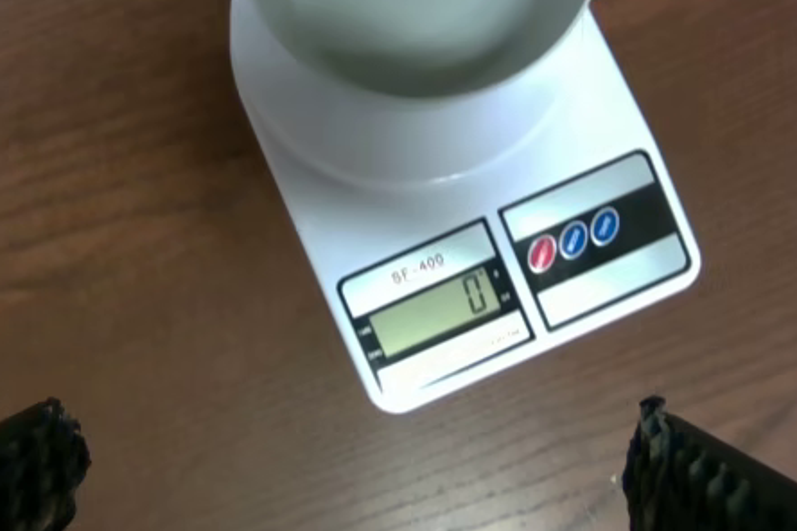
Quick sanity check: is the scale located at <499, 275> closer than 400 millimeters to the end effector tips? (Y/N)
Y
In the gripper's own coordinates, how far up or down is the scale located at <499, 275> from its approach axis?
48 millimeters down
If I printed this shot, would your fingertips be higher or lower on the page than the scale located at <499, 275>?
lower
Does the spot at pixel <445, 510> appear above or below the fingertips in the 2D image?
below
